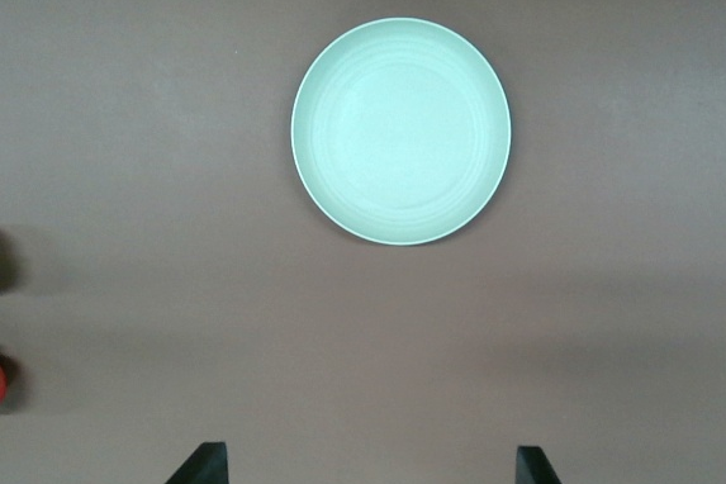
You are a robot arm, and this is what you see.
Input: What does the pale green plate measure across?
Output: It measures about 0.228 m.
